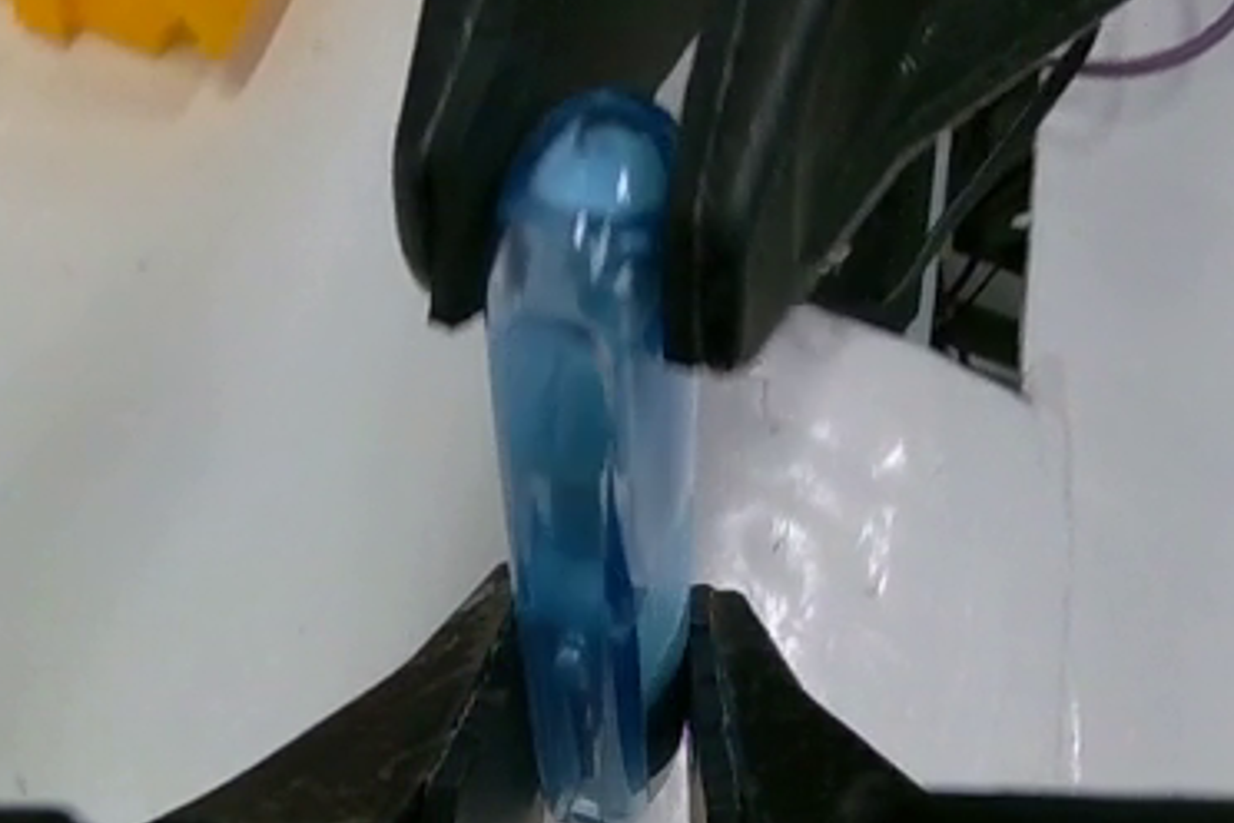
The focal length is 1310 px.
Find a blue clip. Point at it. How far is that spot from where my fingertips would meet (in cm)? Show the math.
Where the fingertips would meet: at (617, 608), depth: about 14.9 cm
Blue clip: at (585, 452), depth: about 8.8 cm
Forward = object depth - fingertip depth = 8.8 - 14.9 = -6.1 cm
Right of the fingertips: about 0.0 cm
Down from the fingertips: about -1.7 cm
Total distance = sqrt(forward^2 + right^2 + down^2) = sqrt((-6.1)^2 + 0.0^2 + (-1.7)^2) = 6.3 cm
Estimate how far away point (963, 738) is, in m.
0.380
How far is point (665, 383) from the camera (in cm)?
8.8
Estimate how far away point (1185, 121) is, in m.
0.541
